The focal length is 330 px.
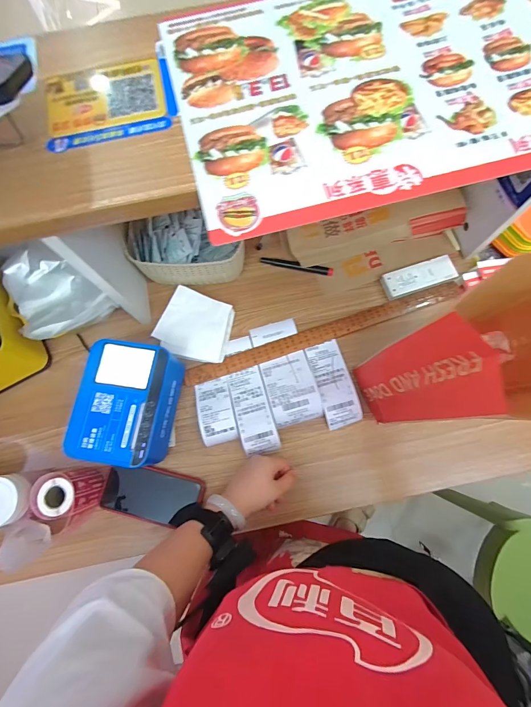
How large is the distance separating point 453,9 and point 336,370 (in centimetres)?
43.6

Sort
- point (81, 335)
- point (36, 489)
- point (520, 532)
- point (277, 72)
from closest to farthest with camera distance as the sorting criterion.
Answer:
point (277, 72), point (36, 489), point (81, 335), point (520, 532)

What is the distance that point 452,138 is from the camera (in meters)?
0.306

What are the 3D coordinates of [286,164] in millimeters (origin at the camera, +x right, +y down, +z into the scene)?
(20, -174, 301)

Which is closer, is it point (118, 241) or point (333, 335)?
point (118, 241)

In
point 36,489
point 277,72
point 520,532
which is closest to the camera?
point 277,72

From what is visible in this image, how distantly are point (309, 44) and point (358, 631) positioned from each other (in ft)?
1.719

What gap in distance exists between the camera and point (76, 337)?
24.01 inches

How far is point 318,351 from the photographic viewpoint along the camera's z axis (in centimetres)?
55.4

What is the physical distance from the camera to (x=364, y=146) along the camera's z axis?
0.304m

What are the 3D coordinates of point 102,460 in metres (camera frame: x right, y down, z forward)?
(-0.228, 0.150, 0.458)

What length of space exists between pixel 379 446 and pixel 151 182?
19.07 inches

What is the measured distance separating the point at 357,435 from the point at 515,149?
16.17 inches

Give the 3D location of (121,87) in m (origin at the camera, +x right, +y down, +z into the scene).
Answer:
(-0.144, -0.265, 0.326)

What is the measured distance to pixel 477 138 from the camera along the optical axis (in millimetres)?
304

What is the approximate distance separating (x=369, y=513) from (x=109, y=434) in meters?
1.019

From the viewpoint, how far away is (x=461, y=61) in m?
0.323

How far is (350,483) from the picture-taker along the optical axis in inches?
20.70

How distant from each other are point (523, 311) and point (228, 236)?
1.107 feet

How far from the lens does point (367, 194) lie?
293mm

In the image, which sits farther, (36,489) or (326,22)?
(36,489)

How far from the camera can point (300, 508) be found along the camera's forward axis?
504mm
